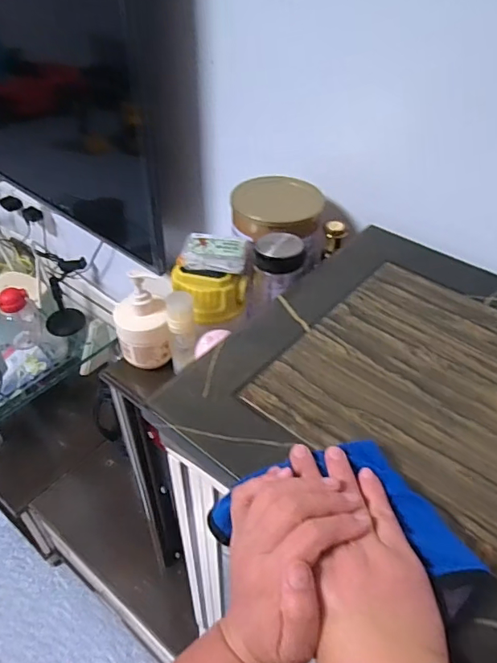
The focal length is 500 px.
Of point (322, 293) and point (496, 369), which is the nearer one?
point (496, 369)

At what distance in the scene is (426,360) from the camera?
1.692 feet

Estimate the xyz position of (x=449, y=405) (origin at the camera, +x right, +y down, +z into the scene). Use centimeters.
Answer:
(19.2, 7.1, 47.3)

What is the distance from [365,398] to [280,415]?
8.8 centimetres

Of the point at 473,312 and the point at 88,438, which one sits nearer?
the point at 473,312

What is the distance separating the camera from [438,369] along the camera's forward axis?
50.7 centimetres

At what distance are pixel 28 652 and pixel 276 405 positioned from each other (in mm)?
1281

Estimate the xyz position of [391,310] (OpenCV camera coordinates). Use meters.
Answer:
(0.166, -0.025, 0.576)

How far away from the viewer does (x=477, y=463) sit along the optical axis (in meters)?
0.432

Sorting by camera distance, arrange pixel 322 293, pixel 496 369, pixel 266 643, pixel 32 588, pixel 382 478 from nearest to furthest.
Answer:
pixel 266 643 < pixel 382 478 < pixel 496 369 < pixel 322 293 < pixel 32 588

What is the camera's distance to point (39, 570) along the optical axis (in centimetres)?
145.1

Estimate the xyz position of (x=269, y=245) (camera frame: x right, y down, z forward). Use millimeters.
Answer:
(25, -107, 611)

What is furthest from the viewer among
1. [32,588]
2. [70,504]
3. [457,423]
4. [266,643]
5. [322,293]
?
[70,504]

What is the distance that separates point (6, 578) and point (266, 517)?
1.430 meters

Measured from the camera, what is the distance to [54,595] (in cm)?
140.7

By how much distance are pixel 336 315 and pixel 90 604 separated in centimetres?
123.7

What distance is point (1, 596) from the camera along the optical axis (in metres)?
1.414

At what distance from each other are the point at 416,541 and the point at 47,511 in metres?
1.882

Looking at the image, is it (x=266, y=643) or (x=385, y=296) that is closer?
(x=266, y=643)

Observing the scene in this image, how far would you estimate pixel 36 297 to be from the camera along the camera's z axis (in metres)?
1.475

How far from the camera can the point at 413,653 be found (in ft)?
0.994

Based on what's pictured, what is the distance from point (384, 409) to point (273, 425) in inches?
4.28

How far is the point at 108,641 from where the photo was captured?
1286mm
